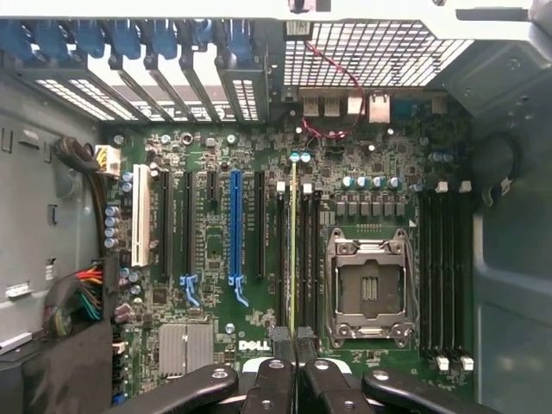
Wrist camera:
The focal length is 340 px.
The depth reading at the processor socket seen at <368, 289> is 29.5 centimetres.
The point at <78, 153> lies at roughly 24.8 centimetres from the camera.
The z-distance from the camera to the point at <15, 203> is 20.7 centimetres.
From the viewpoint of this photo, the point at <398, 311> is 29.4 centimetres away.
